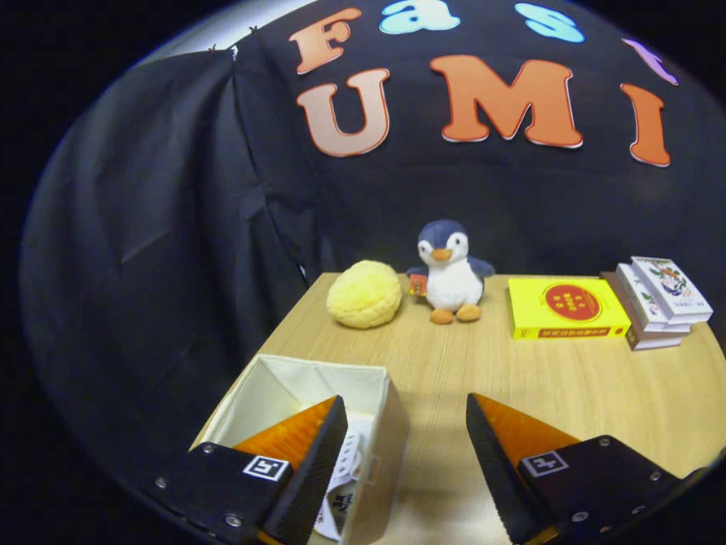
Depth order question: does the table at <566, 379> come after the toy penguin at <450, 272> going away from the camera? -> no
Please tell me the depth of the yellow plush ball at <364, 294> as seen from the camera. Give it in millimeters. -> 512
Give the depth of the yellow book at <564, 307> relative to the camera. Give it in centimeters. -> 41.3
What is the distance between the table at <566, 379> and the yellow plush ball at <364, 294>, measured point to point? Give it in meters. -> 0.410
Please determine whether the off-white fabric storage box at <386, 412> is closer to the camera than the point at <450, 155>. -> yes
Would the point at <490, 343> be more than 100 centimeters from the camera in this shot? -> no
